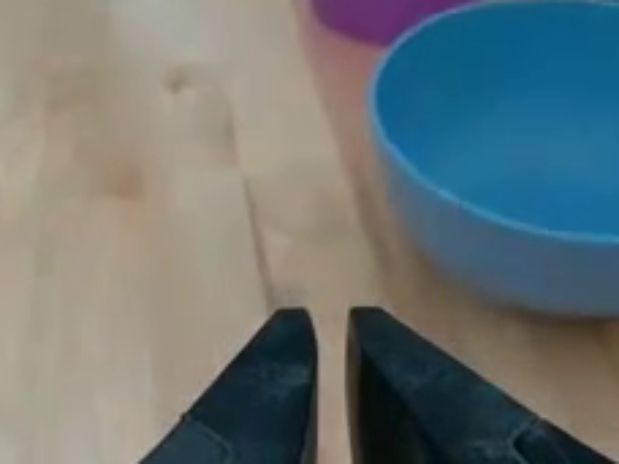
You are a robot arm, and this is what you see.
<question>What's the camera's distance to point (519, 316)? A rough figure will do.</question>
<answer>34 cm.</answer>
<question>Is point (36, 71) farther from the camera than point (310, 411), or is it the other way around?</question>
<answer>Point (36, 71).</answer>
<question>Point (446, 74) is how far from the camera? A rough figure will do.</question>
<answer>37 cm.</answer>
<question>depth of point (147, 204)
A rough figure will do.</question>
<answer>39 cm.</answer>
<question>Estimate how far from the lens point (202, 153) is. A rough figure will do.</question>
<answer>42 cm.</answer>
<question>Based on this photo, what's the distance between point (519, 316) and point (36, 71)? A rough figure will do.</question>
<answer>29 cm.</answer>
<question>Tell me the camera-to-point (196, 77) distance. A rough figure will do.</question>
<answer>46 cm.</answer>
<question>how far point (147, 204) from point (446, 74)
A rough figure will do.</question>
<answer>14 cm.</answer>
